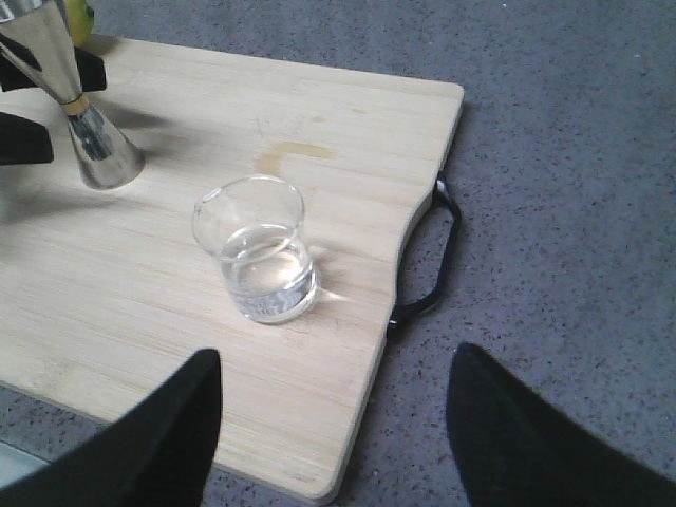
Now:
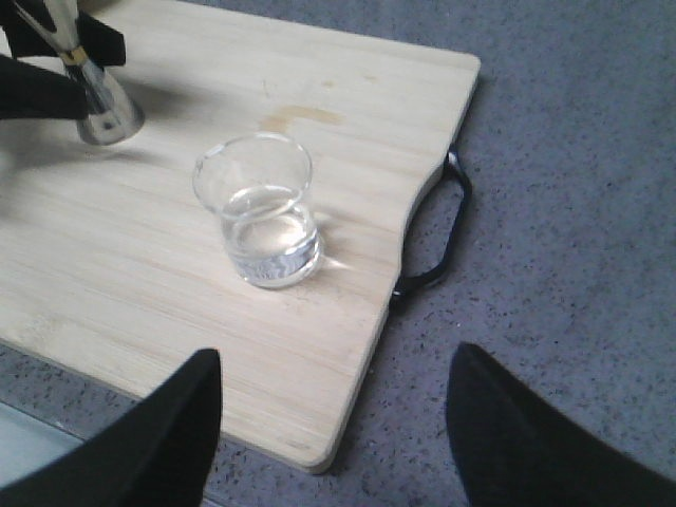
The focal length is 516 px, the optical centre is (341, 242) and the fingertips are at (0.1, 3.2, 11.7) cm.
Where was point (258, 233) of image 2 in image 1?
[257, 271]
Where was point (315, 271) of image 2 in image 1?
[313, 305]
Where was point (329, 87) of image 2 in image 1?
[319, 122]
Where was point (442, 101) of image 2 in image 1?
[428, 131]
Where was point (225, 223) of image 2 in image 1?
[224, 264]
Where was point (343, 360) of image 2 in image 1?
[344, 391]
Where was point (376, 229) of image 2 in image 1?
[370, 260]
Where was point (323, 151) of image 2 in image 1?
[316, 185]
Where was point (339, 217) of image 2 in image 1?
[334, 249]
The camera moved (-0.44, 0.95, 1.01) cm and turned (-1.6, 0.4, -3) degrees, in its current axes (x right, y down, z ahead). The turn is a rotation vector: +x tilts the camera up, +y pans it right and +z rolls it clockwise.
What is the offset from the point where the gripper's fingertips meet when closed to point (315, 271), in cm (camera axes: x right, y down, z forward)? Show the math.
Same point in image 1: (313, 305)
Lens distortion: small
Corrected for the turn = (313, 305) rotated by (1.6, -0.4, 3) degrees = (307, 289)
Parallax in y = 289 - 271 = 18 px
Pixels from centre = 289 - 242 = 47 px
Depth = (focal length * move down - pixels from centre * move ahead) / parallax = (516 * 0.95 - 47 * 1.01) / 18 = (490.2 - 47.47) / 18 = 442.73 / 18 = 24.6 cm
Right of the camera = (x - centre x) * depth / focal length = (315 - 341) * 24.6 / 516 = -1.2 cm
Down from the camera = (y - centre y) * depth / focal length = (271 - 242) * 24.6 / 516 = 1.4 cm
From the fingertips = (right, down, depth) - fingertips = (-1.2, 1.4, 24.6) - (0.1, 3.2, 11.7) = (-1.3, -1.8, 12.9) cm
Would closing now pinch that exact spot? no
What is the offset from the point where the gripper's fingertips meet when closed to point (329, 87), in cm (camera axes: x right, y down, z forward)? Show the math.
Same point in image 1: (319, 122)
Lens distortion: small
Corrected for the turn = (319, 122) rotated by (1.6, -0.4, 3) degrees = (322, 106)
Parallax in y = 106 - 87 = 19 px
Pixels from centre = 106 - 242 = -136 px
Depth = (focal length * move down - pixels from centre * move ahead) / parallax = (516 * 0.95 - (-136) * 1.01) / 19 = (490.2 - (-137.36)) / 19 = 627.56 / 19 = 33.0 cm
Right of the camera = (x - centre x) * depth / focal length = (329 - 341) * 33.0 / 516 = -0.8 cm
Down from the camera = (y - centre y) * depth / focal length = (87 - 242) * 33.0 / 516 = -9.9 cm
From the fingertips = (right, down, depth) - fingertips = (-0.8, -9.9, 33.0) - (0.1, 3.2, 11.7) = (-0.9, -13.1, 21.3) cm
Would closing now pinch that exact spot? no
